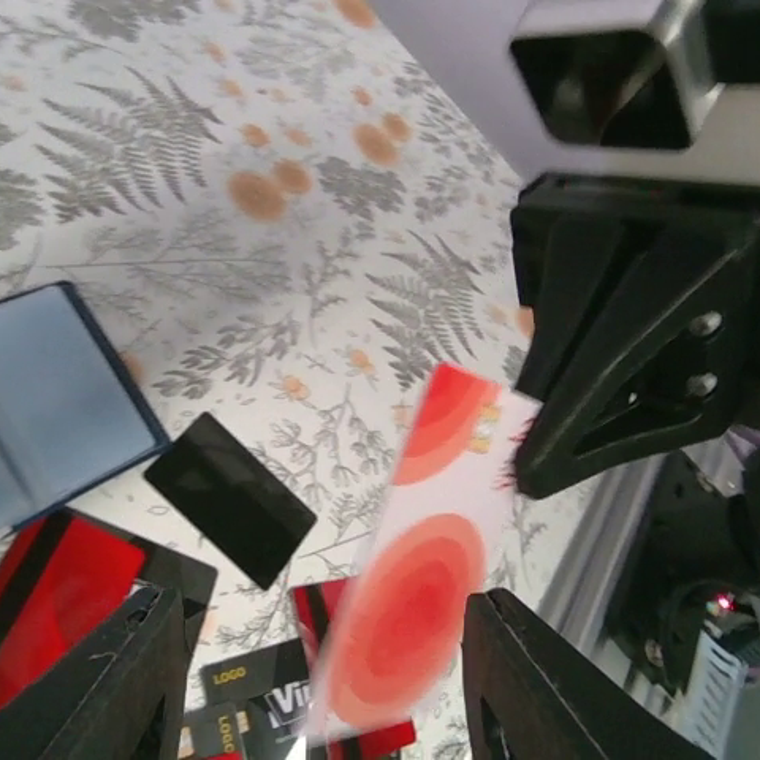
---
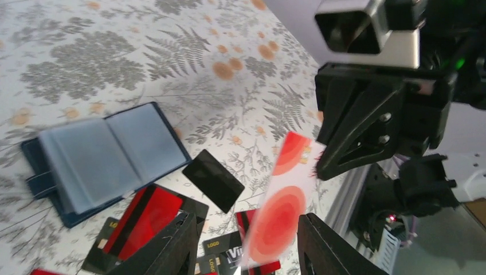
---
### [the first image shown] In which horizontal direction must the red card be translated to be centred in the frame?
right

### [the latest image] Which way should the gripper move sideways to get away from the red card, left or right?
right

